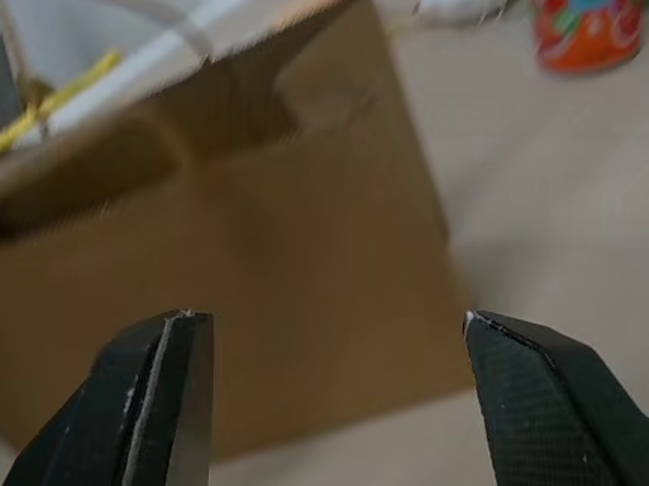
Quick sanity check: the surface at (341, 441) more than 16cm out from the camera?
yes
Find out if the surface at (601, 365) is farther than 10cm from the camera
no
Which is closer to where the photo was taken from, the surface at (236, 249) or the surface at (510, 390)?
I'd say the surface at (510, 390).
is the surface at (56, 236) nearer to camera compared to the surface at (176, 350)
no
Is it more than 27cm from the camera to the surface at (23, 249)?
no
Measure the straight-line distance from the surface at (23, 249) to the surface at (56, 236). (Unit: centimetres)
Estimated: 1.3cm.
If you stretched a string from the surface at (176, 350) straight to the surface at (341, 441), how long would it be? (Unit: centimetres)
My estimate is 16.8cm.
